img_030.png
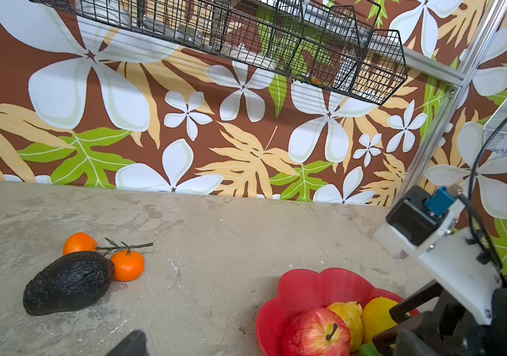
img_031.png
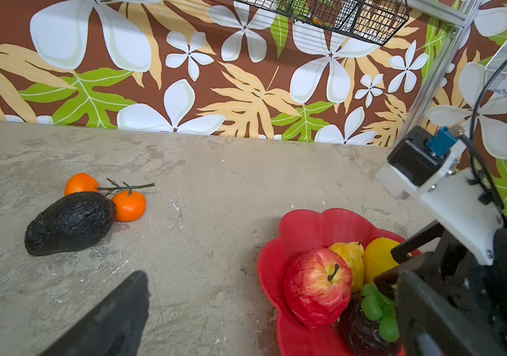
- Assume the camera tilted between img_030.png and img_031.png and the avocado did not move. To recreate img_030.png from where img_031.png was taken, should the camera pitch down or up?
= up
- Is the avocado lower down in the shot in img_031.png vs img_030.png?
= no
